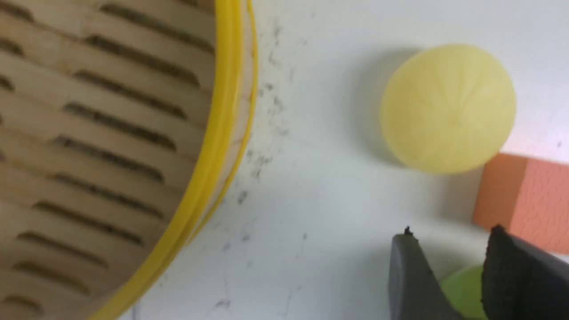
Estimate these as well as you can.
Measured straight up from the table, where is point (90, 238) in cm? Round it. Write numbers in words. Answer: Three centimetres
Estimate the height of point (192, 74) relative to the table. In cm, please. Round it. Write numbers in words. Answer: Three centimetres
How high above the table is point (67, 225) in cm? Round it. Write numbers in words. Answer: Three centimetres
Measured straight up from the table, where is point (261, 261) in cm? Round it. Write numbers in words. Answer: Zero centimetres
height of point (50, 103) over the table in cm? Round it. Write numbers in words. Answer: Three centimetres
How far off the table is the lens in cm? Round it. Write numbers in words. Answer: Twenty centimetres
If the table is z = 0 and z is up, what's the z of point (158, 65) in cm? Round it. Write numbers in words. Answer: Three centimetres
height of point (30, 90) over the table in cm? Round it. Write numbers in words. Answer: Three centimetres
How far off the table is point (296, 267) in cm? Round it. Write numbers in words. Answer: Zero centimetres
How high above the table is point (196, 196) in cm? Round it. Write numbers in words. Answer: Seven centimetres
